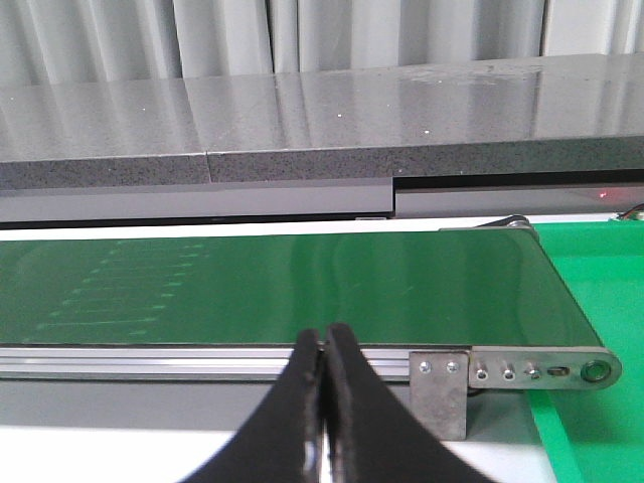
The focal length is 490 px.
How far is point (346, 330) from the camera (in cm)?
11.0
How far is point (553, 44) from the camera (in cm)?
109.1
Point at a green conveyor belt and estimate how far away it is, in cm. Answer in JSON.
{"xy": [591, 430], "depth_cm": 31.0}
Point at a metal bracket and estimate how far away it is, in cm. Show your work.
Position in the image: (437, 372)
Endpoints: (411, 395), (466, 395)
Size in the image = 466 - 411 = 55 px
Physical size ≈ 3.2 cm
Depth = focal length · physical size / size in the image = 490 · 3.2 / 55 = 28.5 cm
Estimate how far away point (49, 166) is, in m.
0.616
